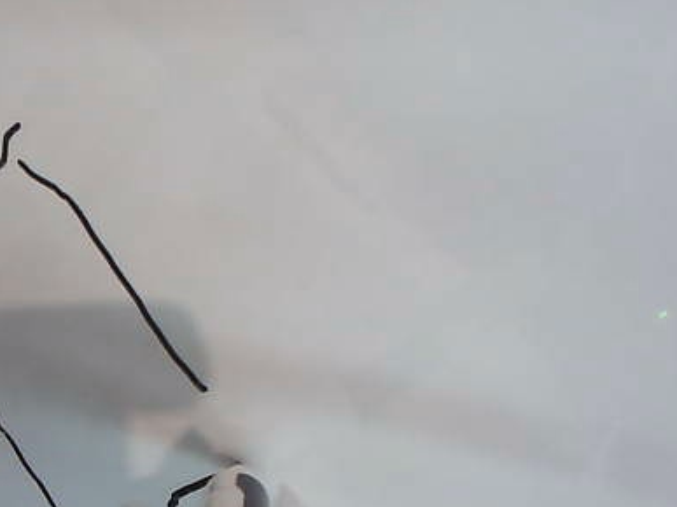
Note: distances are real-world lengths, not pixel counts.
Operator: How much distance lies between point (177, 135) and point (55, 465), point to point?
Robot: About 0.114 metres
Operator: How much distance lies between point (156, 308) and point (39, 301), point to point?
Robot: About 0.040 metres
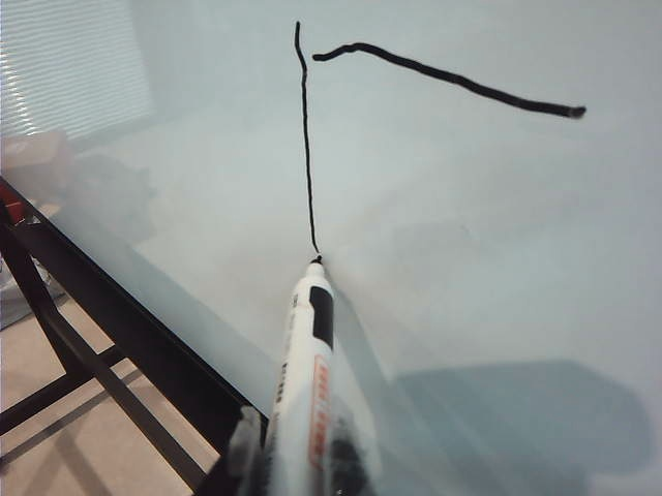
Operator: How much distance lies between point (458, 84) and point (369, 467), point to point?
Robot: About 0.196 metres
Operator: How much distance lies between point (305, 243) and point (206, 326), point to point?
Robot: About 0.165 metres
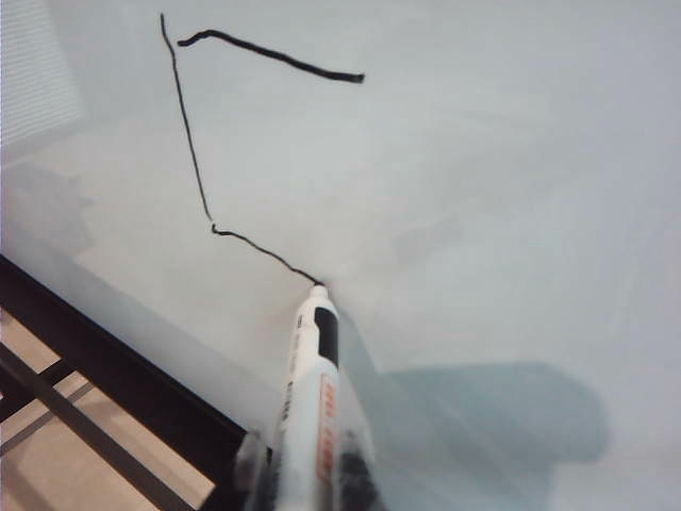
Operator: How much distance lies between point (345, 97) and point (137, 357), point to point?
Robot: About 0.321 metres
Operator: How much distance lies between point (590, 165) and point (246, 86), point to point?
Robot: About 0.107 metres
